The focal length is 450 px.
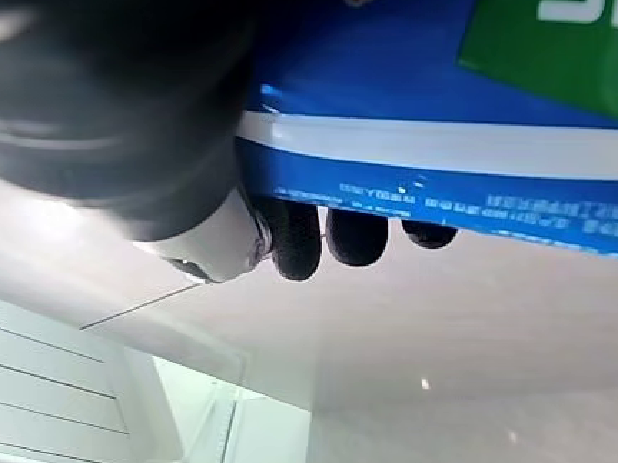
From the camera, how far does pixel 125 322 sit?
116.1 centimetres

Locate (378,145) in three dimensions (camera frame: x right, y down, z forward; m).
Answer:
(0.013, -0.016, 0.084)

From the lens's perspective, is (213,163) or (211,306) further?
(211,306)

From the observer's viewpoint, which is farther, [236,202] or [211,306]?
[211,306]

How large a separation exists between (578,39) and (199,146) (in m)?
0.065

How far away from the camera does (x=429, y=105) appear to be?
0.079 metres

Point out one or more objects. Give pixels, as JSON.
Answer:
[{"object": "paste tube", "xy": [538, 135]}]

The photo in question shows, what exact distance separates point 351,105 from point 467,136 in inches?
0.90

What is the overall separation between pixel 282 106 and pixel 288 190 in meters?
0.018

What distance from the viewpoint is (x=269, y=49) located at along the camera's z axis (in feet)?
0.288

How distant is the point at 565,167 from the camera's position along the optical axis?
0.226ft

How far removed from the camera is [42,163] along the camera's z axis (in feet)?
0.243

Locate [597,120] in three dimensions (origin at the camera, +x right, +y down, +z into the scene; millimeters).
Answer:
(43, -17, 66)

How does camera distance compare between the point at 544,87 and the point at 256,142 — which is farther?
the point at 256,142

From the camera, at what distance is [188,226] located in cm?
9.6

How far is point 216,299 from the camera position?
1007mm

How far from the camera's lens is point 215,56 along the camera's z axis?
7.2 cm

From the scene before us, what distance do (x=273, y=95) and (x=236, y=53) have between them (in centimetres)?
1.4
